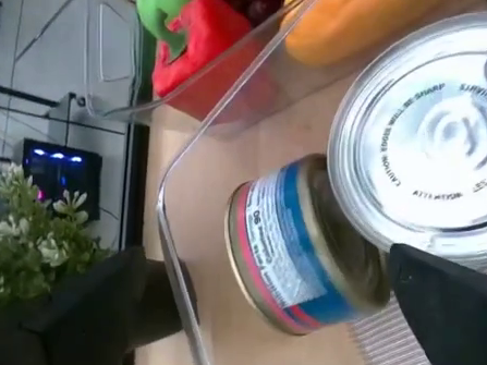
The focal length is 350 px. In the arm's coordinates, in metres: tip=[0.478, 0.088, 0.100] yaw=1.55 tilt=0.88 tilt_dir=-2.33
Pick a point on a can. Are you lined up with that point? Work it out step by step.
Can: pixel (292, 252)
Going straight down, the gripper lands at: (315, 258)
Offset right in the image ≈ -0.009 m
Offset up in the image ≈ 0.003 m
Image right, in the arm's axes = (cos(yaw), sin(yaw)) = (cos(1.55), sin(1.55)) = (0.021, 1.000)
Image up, in the arm's axes = (-sin(yaw), cos(yaw)) = (-1.000, 0.021)
Move = offset right * image right + offset up * image up = -0.009 * (0.021, 1.000) + 0.003 * (-1.000, 0.021) = (-0.003, -0.009) m
Target = tip + move = (0.478, 0.088) + (-0.003, -0.009) = (0.475, 0.079) m
Distance to move = sqrt((-0.003)^2 + (-0.009)^2) = 0.009 m
Lined up (within 0.02 m)? 0.009 < 0.02, so yes
